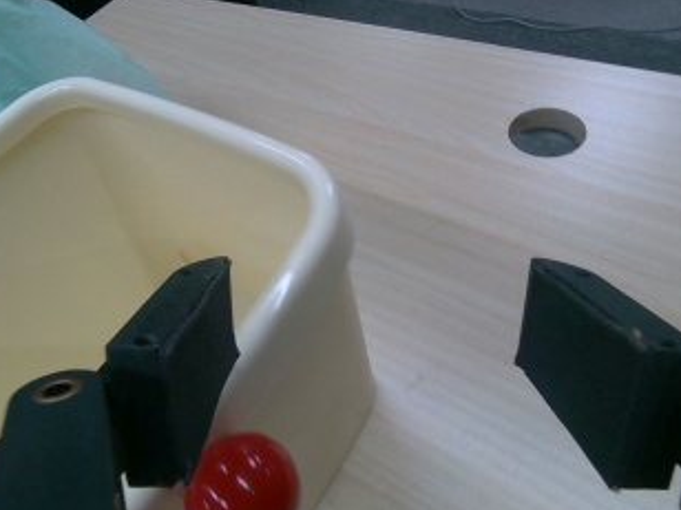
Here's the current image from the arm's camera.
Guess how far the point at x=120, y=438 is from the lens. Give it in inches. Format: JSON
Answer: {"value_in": 2.5}
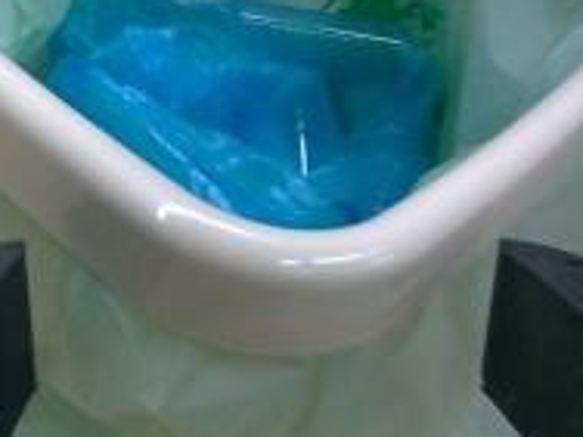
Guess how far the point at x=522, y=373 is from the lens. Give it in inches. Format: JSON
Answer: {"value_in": 3.7}
